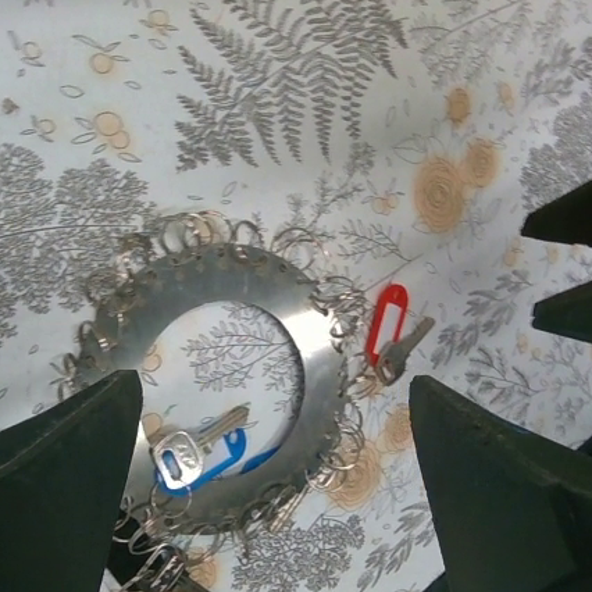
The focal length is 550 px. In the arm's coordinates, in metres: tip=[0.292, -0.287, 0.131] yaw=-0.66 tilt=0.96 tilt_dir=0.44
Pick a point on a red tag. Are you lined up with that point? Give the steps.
Red tag: pixel (395, 299)
Going straight down, the gripper lands at: (142, 346)
Offset right in the picture ≈ 0.147 m
Offset up in the picture ≈ 0.019 m
Picture right, in the arm's axes = (cos(yaw), sin(yaw)) = (cos(-0.66), sin(-0.66)) = (0.790, -0.613)
Picture up, in the arm's axes = (-sin(yaw), cos(yaw)) = (0.613, 0.790)
Move = offset right × picture right + offset up × picture up = 0.147 × (0.790, -0.613) + 0.019 × (0.613, 0.790) = (0.128, -0.075) m
New position = tip + move = (0.292, -0.287) + (0.128, -0.075) = (0.420, -0.362) m
Length of the move = √(0.128² + (-0.075)²) = 0.148 m
Lined up (within 0.02 m)? 0.148 ≥ 0.02, so no
